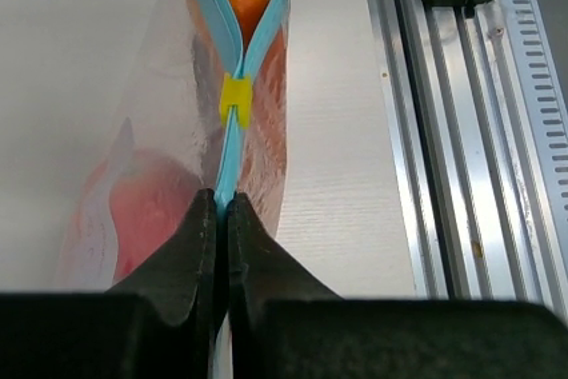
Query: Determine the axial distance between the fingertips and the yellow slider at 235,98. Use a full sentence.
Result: To be level with the yellow slider at 235,98, the gripper must still advance 2.4 centimetres.
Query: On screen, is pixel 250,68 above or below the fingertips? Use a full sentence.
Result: In the 2D image, pixel 250,68 is above the fingertips.
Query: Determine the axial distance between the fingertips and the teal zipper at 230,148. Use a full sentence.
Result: To be level with the teal zipper at 230,148, the gripper must still advance 0.8 centimetres.
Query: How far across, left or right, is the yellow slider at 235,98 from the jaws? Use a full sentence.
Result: The left/right gap between the gripper fingers and the yellow slider at 235,98 measures 0.2 centimetres to the right.
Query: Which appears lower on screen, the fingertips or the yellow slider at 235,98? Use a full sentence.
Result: In the photo, the fingertips appear lower than the yellow slider at 235,98.
